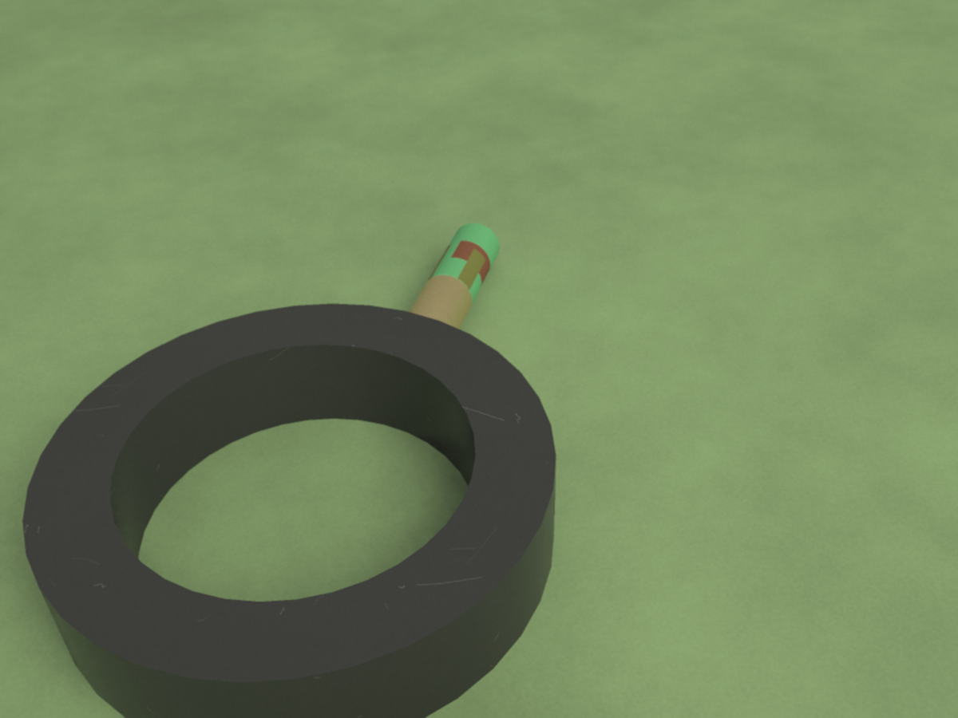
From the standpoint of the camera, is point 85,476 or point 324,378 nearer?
point 85,476

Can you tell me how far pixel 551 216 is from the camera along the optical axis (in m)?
0.335

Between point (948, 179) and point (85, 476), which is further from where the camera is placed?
point (948, 179)

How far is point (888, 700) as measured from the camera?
194mm

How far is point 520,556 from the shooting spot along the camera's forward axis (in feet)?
0.633

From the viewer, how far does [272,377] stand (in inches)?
9.83

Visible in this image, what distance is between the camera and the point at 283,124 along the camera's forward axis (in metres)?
0.394

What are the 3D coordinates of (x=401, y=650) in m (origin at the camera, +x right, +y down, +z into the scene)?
(-0.014, 0.051, 0.178)

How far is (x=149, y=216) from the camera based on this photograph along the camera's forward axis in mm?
342

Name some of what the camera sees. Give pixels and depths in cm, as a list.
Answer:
- battery (458,275): 28.5 cm

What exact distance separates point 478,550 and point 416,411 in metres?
0.061

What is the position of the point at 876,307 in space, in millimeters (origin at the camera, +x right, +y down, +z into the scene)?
(113, -15, 291)

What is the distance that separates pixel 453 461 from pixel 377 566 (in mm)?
35

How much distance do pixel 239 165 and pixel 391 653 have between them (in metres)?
0.237

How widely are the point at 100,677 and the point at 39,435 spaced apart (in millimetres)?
89

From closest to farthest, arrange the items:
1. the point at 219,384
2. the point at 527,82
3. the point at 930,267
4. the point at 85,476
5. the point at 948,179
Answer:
the point at 85,476
the point at 219,384
the point at 930,267
the point at 948,179
the point at 527,82

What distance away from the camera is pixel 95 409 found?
0.229 metres

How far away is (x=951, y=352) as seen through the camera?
10.81 inches
